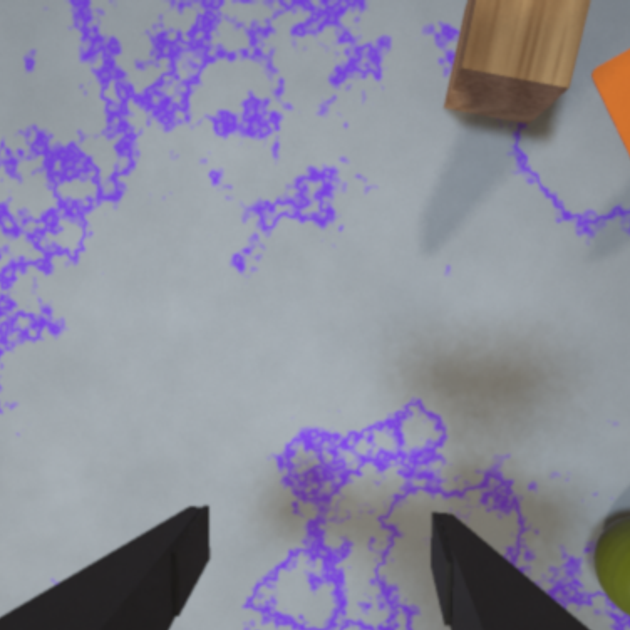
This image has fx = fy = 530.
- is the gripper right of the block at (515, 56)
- no
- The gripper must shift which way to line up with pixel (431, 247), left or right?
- right
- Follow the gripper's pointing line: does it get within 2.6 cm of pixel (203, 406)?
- no
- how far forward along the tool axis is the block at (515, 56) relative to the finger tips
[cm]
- approximately 5.0 cm
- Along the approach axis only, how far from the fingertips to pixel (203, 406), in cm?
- approximately 10.0 cm
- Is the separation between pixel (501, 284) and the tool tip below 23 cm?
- yes
